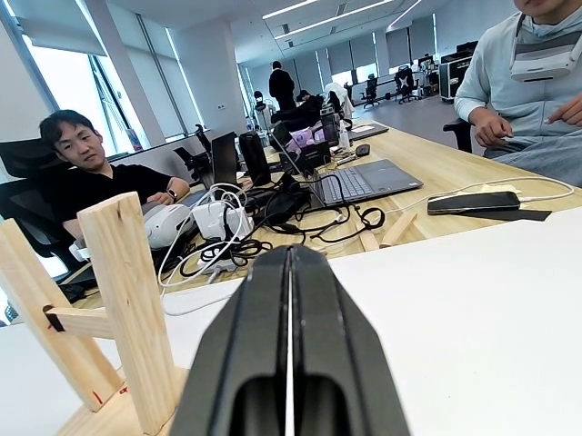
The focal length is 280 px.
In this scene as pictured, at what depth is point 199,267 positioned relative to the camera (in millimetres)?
570

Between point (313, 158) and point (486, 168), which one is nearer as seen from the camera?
point (486, 168)

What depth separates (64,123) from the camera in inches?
42.42

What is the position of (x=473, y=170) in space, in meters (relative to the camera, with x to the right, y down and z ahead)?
(0.448, -0.155, 0.678)

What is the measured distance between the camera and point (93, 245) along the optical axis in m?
0.180

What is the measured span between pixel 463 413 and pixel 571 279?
220mm

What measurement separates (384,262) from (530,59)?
97.1 centimetres

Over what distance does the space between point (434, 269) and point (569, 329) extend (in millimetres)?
150

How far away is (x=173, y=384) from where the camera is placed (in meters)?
0.263

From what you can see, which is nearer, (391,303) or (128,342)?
(128,342)

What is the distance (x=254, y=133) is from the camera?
3.569 feet

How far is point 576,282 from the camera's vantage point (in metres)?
0.304

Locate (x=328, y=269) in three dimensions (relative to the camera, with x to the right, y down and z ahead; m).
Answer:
(0.011, 0.010, 0.078)

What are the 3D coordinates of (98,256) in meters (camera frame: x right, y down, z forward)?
(-0.126, 0.015, 0.181)

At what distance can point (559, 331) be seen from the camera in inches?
10.35

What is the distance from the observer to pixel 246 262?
0.534 metres

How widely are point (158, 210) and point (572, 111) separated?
1178 millimetres

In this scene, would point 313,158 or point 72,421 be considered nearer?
point 72,421

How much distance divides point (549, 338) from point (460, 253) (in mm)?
158

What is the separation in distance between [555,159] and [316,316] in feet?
3.065

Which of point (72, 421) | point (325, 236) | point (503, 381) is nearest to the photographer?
point (503, 381)

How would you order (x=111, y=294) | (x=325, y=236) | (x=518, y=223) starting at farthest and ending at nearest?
(x=325, y=236)
(x=518, y=223)
(x=111, y=294)

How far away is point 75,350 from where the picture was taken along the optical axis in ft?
0.908
